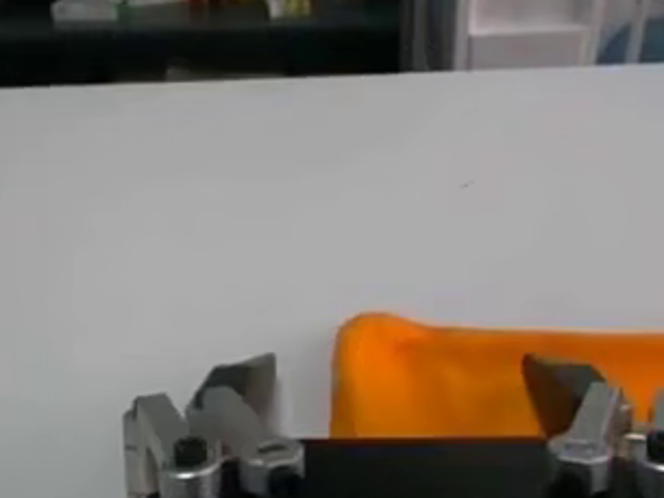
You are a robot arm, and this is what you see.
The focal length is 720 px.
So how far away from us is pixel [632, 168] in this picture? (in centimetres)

32.4

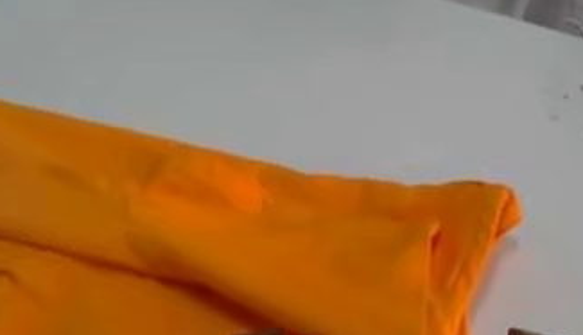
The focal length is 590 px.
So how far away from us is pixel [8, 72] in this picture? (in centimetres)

42.3

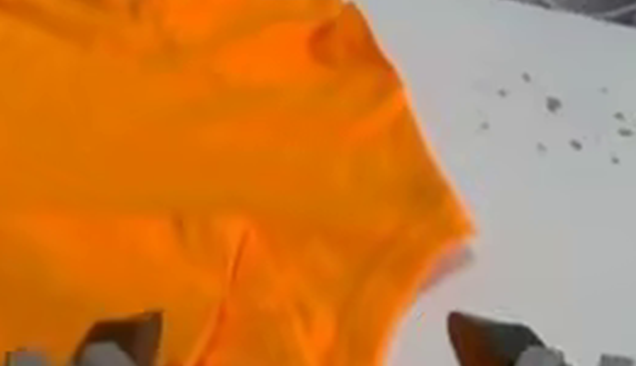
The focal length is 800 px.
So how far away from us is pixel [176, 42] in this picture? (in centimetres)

44.6

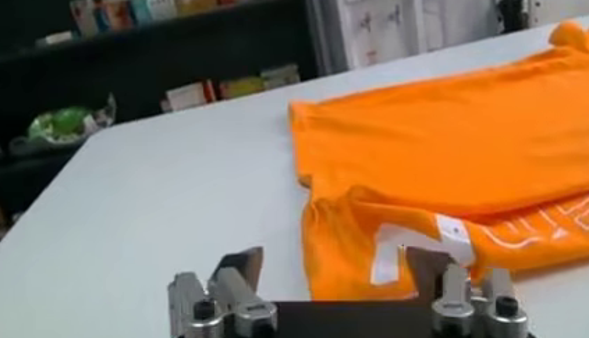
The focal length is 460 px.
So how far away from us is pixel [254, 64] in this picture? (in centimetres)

186.3

